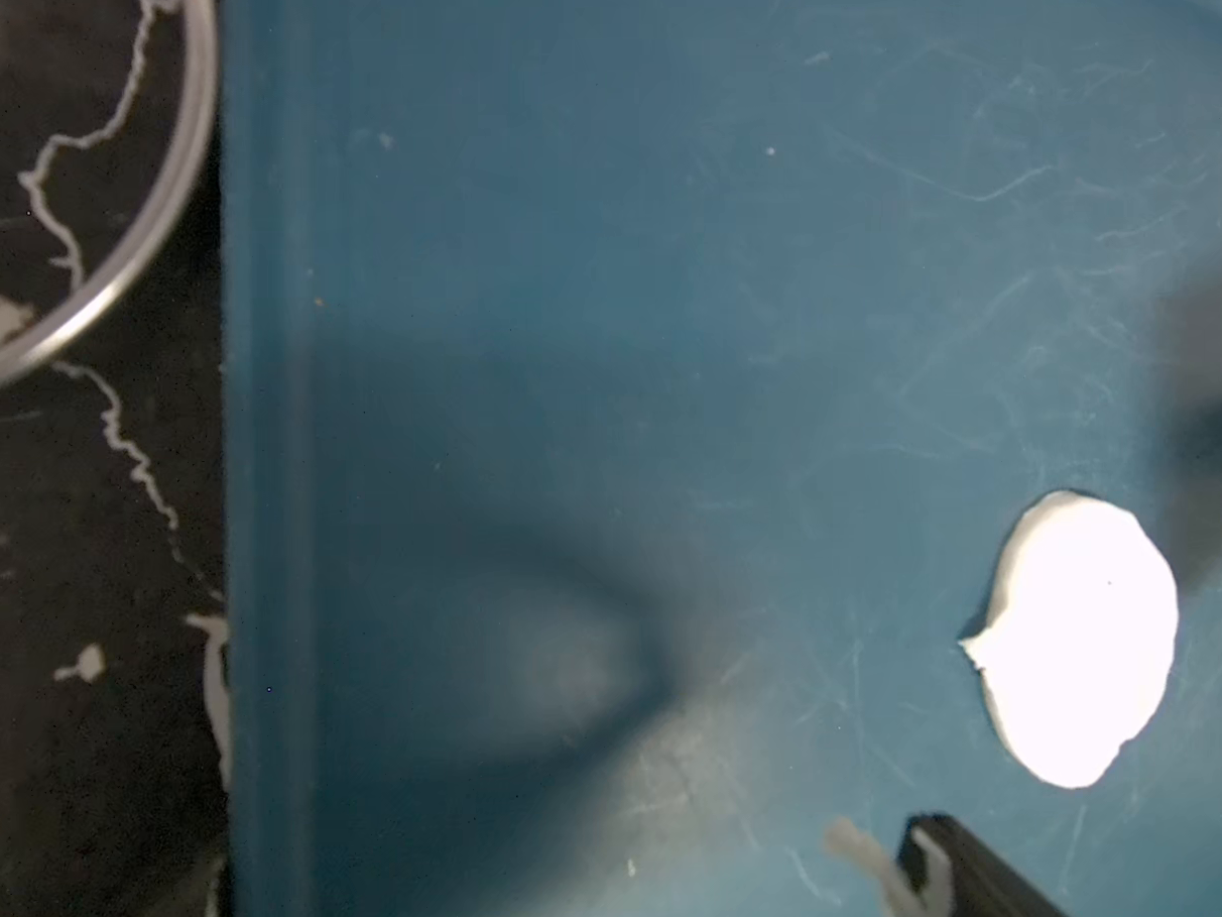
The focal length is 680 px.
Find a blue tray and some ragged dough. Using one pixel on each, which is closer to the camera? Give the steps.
Blue tray: at (771, 220), depth ~ 12.4 cm
Ragged dough: at (1074, 645), depth ~ 15.7 cm
Compare the depths: 12.4 < 15.7
Closer: blue tray
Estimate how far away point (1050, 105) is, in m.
0.154
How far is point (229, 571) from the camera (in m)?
0.090
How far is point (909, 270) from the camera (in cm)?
13.7
